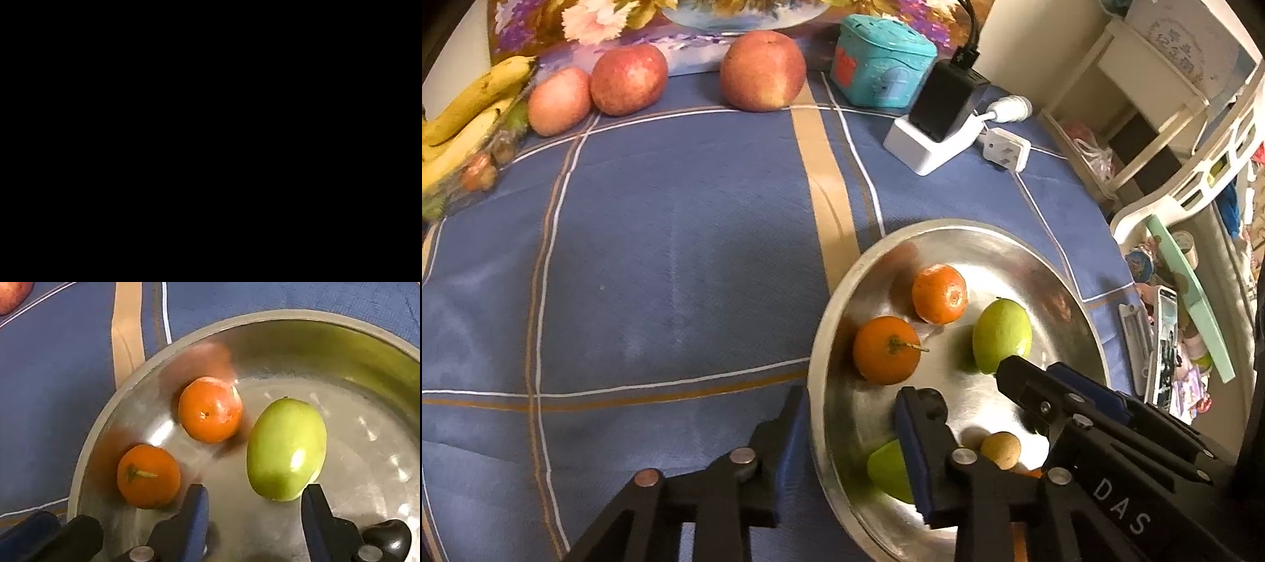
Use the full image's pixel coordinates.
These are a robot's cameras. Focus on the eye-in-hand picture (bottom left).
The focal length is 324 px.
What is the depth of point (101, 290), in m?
0.265
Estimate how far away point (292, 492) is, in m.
0.150
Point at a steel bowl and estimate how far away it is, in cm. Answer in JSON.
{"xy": [357, 327], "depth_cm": 17.1}
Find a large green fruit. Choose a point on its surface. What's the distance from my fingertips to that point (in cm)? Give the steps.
Where the fingertips would meet: at (254, 499), depth ≈ 12.9 cm
Large green fruit: at (286, 448), depth ≈ 14.7 cm
Ahead = object depth - fingertip depth = 14.7 - 12.9 = 1.8 cm
Right of the fingertips ≈ 1.5 cm
Down from the fingertips ≈ -1.9 cm
Distance = √(ahead² + right² + down²) = √(1.8² + 1.5² + (-1.9)²) = 3.0 cm
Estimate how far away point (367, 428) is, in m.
0.178
